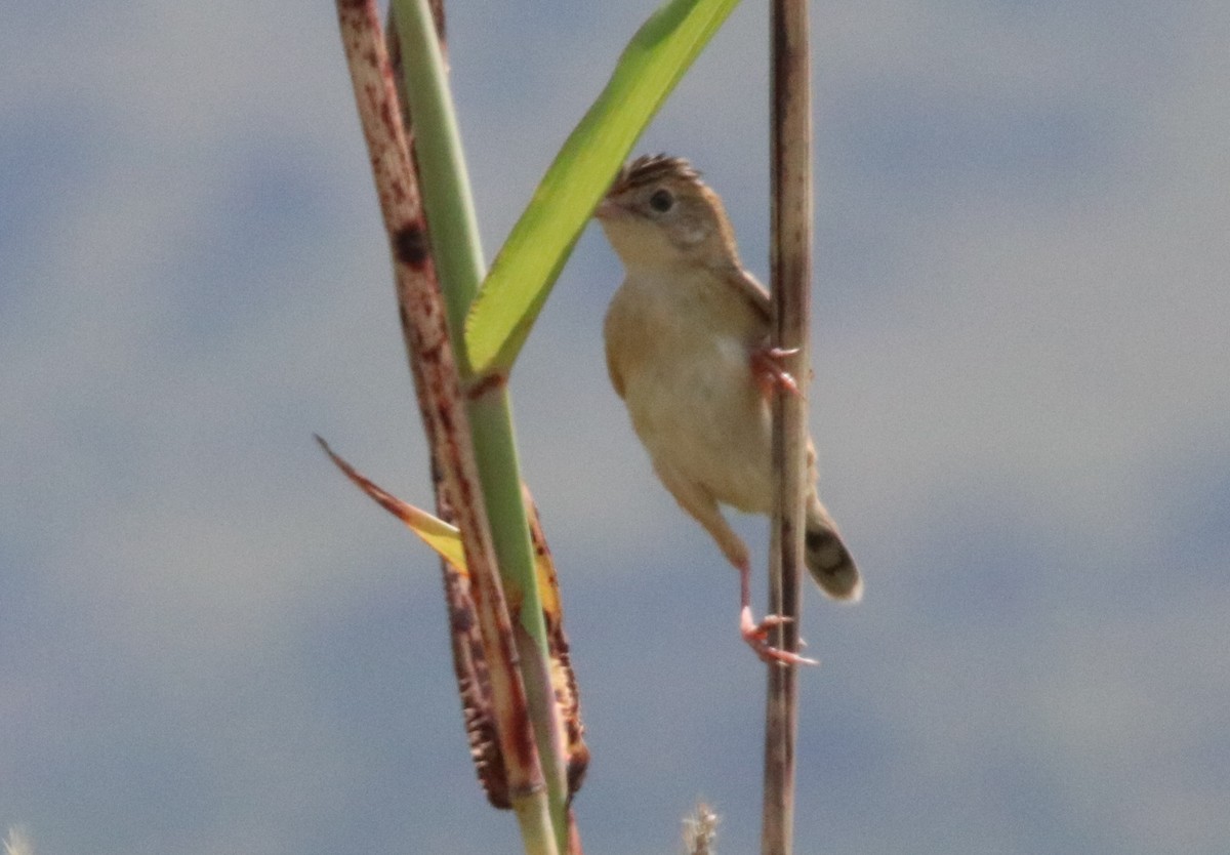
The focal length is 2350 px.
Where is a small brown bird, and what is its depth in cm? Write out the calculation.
Pixel: (702, 369)
Edge pixels: (636, 159), (802, 660)
Size in the image = √((802 - 636)² + (660 - 159)²) = 528 px
Real size ≈ 9.8 cm
Distance = focal length × real size / size in the image = 2350 × 9.8 / 528 = 43.6 cm
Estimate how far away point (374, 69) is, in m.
0.25
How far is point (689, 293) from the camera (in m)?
0.43
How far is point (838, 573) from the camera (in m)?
0.47
